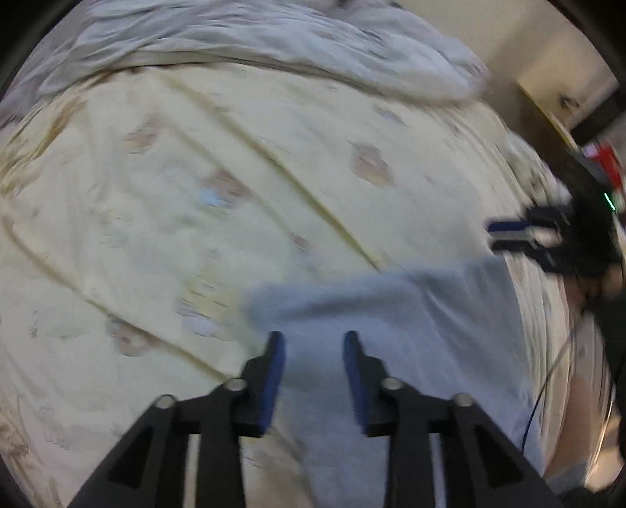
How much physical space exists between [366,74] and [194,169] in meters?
0.36

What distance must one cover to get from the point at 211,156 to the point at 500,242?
335 millimetres

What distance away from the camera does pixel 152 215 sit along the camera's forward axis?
204mm

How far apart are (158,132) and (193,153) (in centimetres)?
8.2

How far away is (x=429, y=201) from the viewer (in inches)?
10.51

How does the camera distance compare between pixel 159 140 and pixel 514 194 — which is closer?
pixel 159 140

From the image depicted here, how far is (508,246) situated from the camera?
0.19m

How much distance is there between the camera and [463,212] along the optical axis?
0.901ft

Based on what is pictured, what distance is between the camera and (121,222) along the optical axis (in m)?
0.20

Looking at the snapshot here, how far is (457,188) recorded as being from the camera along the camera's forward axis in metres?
0.29

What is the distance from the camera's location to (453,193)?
0.928 ft

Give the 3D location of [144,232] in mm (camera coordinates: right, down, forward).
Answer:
(-171, -40, 197)

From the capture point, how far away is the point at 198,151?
236mm

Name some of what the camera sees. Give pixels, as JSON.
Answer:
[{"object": "yellow patterned bedsheet", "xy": [195, 175]}, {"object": "pale blue garment", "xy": [391, 312]}]

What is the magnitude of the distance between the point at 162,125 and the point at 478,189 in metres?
0.48

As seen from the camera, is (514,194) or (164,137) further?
(514,194)

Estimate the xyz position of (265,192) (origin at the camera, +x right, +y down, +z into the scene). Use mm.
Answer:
(-49, -82, 236)

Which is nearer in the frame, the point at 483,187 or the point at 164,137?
the point at 164,137
